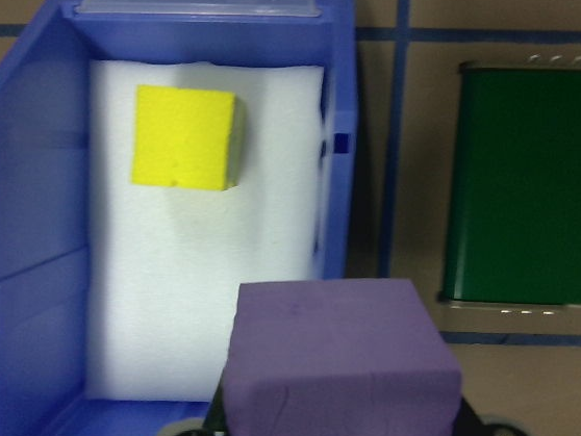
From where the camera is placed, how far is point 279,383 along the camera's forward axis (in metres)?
0.11

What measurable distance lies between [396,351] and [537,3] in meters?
0.35

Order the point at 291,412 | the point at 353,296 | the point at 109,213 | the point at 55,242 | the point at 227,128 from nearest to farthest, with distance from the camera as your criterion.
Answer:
the point at 291,412 → the point at 353,296 → the point at 227,128 → the point at 55,242 → the point at 109,213

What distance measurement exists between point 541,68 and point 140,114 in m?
0.25

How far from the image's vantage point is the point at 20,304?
29.1cm

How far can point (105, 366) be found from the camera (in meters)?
0.38

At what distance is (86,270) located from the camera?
36.4 cm

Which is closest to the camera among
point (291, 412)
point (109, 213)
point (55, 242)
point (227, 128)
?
point (291, 412)

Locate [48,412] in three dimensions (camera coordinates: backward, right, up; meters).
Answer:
(-0.331, -0.166, -0.133)

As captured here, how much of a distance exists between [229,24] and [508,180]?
206mm

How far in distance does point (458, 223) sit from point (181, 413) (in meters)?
0.25

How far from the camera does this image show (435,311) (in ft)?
1.30

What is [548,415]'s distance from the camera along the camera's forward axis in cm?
40.2

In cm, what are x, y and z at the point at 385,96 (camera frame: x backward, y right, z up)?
(-37.5, 7.4, 9.5)

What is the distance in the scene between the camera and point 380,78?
374mm

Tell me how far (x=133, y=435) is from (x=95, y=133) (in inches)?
8.70

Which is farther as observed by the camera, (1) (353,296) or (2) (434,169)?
(2) (434,169)

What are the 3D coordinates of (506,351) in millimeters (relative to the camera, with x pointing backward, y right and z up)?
(-397, 179, -110)

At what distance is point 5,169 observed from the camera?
27.3 cm

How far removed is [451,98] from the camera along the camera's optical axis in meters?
0.37

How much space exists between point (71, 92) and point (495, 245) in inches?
11.93

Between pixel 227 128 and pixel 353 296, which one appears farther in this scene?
pixel 227 128
